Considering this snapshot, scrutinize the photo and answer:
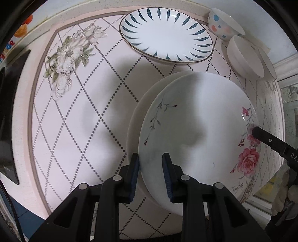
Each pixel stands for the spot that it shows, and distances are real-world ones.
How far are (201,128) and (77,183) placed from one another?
216 mm

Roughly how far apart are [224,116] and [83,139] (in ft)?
0.759

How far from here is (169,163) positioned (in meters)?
0.095

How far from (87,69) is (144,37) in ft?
0.403

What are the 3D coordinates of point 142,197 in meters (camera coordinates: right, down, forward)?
(-0.011, 0.108, 0.151)

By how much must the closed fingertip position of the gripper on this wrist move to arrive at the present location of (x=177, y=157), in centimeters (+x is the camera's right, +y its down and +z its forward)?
(4.0, 0.9, 2.4)

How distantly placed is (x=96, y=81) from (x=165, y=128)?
127 mm

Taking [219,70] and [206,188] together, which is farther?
[219,70]

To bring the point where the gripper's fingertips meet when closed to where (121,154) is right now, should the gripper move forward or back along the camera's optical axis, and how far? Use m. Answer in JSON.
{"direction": "forward", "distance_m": 0.022}

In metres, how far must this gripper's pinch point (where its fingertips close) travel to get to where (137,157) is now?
0.028

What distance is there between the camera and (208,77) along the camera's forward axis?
136mm

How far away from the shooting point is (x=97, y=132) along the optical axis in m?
0.151

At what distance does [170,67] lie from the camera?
0.174 m

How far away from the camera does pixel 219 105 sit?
0.163m

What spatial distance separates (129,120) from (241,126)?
193 mm

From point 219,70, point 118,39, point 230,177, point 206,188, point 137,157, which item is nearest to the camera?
point 206,188

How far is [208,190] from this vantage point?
0.064 m

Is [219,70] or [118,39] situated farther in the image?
[219,70]

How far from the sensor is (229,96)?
0.150m

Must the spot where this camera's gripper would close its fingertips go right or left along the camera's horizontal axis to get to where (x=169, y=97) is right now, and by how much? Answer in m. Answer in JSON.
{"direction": "right", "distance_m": 0.024}

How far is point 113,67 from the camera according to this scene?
16.2cm

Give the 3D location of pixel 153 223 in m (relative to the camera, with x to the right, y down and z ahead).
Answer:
(0.007, 0.172, 0.147)

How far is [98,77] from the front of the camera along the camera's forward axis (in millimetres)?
157

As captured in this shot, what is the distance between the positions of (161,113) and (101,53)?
0.513ft

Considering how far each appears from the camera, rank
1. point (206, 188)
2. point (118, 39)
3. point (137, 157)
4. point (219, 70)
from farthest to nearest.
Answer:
1. point (219, 70)
2. point (118, 39)
3. point (137, 157)
4. point (206, 188)

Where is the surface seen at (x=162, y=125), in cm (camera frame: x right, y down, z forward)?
(1.6, -0.1, 14.0)
